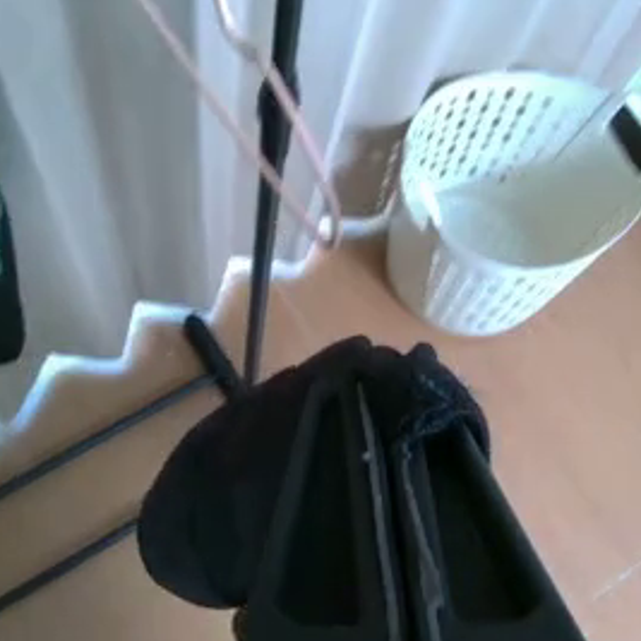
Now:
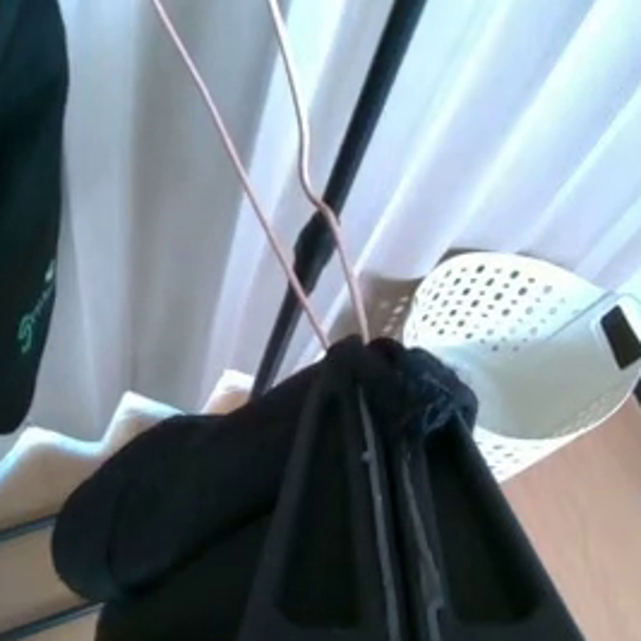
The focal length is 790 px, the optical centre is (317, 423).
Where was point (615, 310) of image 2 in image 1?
[623, 110]
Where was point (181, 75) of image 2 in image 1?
out of view
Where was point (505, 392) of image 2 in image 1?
[519, 222]
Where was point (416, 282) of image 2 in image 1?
[405, 123]
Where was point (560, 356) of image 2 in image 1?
[571, 172]
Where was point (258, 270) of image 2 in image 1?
[233, 144]
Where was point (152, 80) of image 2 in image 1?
out of view
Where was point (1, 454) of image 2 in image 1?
[24, 388]
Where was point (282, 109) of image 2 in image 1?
out of view
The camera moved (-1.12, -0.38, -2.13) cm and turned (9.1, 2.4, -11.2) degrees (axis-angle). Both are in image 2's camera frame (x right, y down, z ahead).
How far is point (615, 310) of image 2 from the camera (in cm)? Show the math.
In image 1: (623, 110)
Lens distortion: small
Without the rotation = (623, 110) rotated by (-9.1, -2.4, 11.2) degrees = (614, 308)
Parallax in y = 308 - 310 = -2 px, too small to triangulate
Depth by eye ~ 180.4 cm
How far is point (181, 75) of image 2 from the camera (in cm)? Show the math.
In image 1: out of view, so can't triangulate
Depth by eye ~ 81.0 cm
